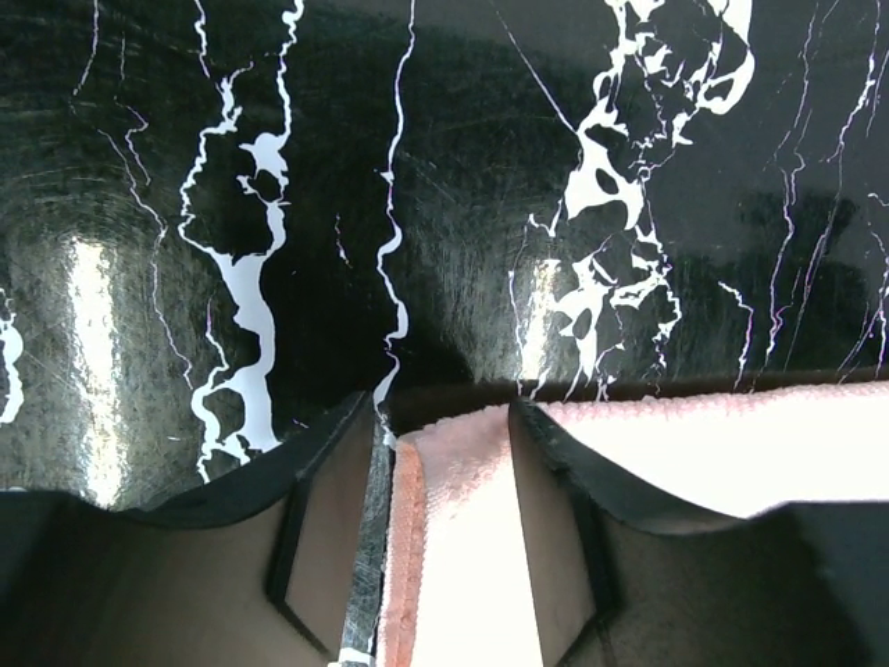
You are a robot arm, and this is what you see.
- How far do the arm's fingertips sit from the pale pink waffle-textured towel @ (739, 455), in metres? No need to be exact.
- The fingertips are 0.12 m from the pale pink waffle-textured towel @ (739, 455).
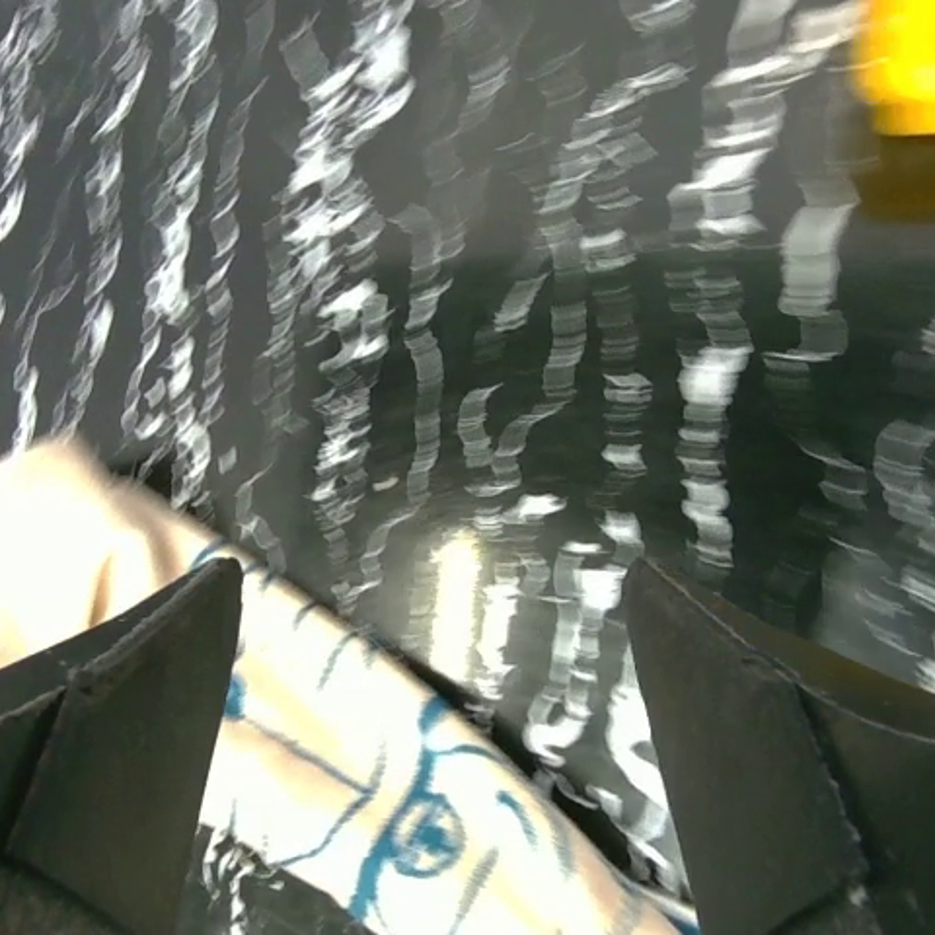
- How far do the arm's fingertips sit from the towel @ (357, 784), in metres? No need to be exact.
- The fingertips are 0.27 m from the towel @ (357, 784).
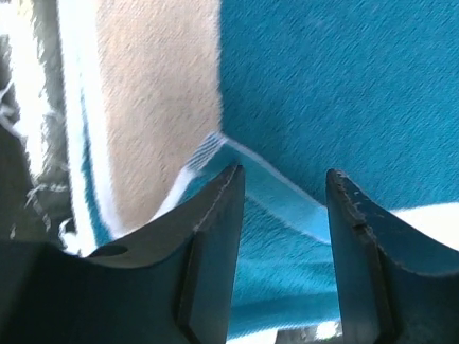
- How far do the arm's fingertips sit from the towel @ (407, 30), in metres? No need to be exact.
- The fingertips are 0.10 m from the towel @ (407, 30).
